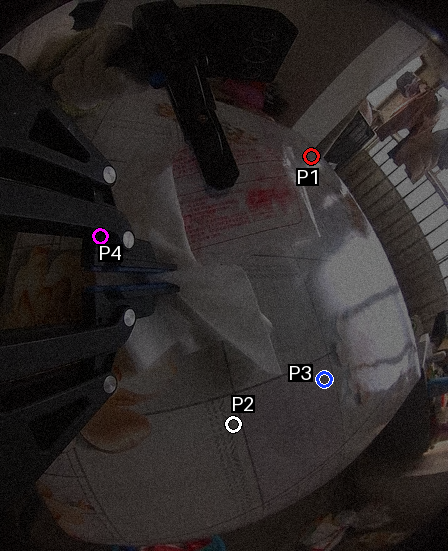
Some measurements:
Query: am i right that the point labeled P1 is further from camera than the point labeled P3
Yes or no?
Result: yes
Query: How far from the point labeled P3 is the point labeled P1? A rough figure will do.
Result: about 49 centimetres
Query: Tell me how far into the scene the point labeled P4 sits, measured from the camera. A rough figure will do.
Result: about 6 centimetres
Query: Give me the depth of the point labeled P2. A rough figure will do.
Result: about 11 centimetres
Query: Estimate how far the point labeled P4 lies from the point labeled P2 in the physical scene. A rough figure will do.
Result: about 12 centimetres
